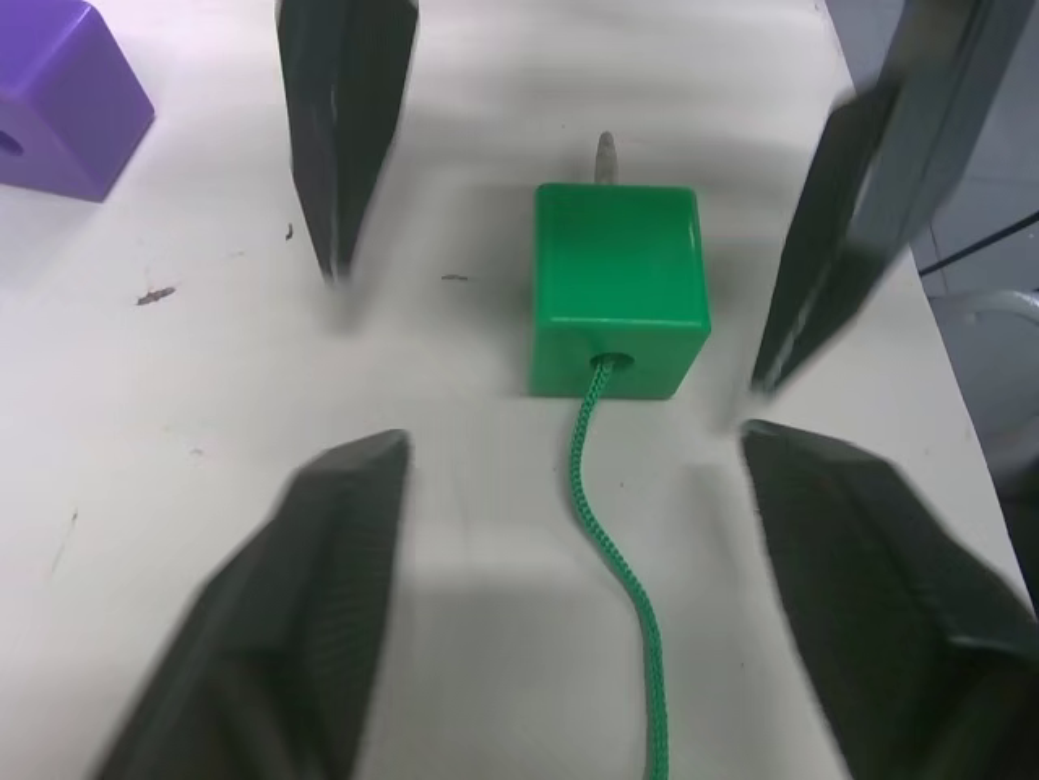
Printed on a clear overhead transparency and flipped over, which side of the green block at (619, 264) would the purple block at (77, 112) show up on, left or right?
right
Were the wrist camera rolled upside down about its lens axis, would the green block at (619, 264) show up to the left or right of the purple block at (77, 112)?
left
